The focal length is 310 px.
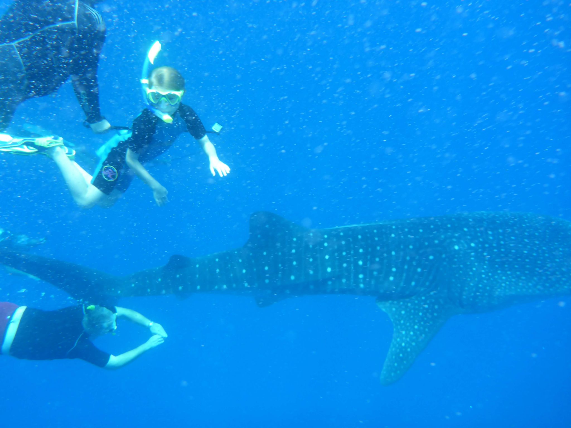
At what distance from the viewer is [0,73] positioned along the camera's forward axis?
126 inches

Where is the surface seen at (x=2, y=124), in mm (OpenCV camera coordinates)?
(-3474, -1101, 3754)

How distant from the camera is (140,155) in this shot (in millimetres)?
5035

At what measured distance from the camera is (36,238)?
33.7 feet

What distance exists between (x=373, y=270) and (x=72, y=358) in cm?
563

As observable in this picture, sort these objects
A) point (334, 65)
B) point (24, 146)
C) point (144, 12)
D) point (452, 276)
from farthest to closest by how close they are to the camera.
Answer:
1. point (334, 65)
2. point (144, 12)
3. point (452, 276)
4. point (24, 146)

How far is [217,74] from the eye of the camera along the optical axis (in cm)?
1238

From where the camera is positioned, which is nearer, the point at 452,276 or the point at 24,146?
the point at 24,146

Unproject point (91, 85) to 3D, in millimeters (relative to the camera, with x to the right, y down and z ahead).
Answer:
(-2521, -1665, 3973)

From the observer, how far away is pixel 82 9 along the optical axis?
356 centimetres

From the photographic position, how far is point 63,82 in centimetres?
378

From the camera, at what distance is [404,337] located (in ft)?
18.3

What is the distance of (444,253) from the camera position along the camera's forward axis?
5684 millimetres

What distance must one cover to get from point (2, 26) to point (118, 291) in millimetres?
4685

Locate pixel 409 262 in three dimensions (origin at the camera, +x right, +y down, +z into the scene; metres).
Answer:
(2.27, 0.88, 5.61)

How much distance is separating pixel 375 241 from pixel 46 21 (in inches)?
217

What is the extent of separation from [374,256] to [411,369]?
9401mm

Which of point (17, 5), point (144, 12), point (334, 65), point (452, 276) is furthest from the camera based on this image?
point (334, 65)

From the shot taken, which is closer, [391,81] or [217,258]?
[217,258]

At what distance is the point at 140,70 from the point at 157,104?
9834 mm

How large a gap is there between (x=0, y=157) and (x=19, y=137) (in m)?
12.6

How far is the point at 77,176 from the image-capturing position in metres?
4.58

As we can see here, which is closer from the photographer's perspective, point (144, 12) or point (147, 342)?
point (147, 342)
